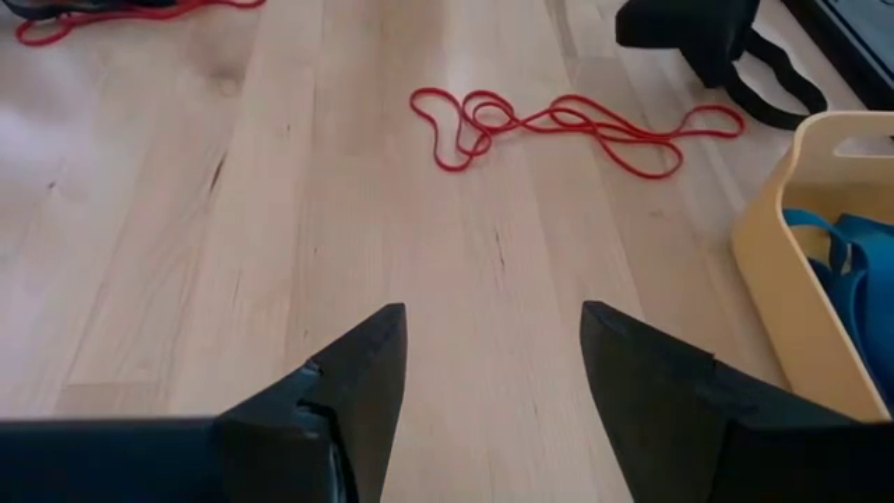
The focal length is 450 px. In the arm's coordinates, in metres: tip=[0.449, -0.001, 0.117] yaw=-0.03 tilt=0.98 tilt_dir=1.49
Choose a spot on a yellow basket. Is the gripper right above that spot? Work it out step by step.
Yellow basket: pixel (824, 182)
Where the gripper would land: (448, 437)
Gap right in the image ≈ 0.212 m
Gap up in the image ≈ 0.132 m
Image right, in the arm's axes = (cos(yaw), sin(yaw)) = (cos(-0.03), sin(-0.03)) = (1.000, -0.030)
Image up, in the arm's axes = (-sin(yaw), cos(yaw)) = (0.030, 1.000)
Move = gap right × image right + gap up × image up = 0.212 × (1.000, -0.030) + 0.132 × (0.030, 1.000) = (0.216, 0.126) m
Target = tip + move = (0.449, -0.001) + (0.216, 0.126) = (0.665, 0.125) m
Length of the move = √(0.216² + 0.126²) = 0.250 m
Lined up (within 0.02 m)? 0.250 ≥ 0.02, so no
